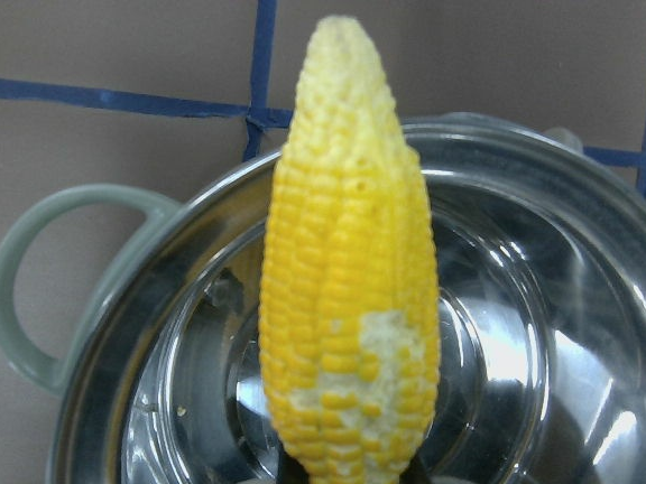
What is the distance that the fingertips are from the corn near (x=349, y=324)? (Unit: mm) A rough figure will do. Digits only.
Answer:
57
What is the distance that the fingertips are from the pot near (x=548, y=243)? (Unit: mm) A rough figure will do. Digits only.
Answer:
111
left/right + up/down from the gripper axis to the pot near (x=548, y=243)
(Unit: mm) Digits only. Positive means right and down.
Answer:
[80, -64]
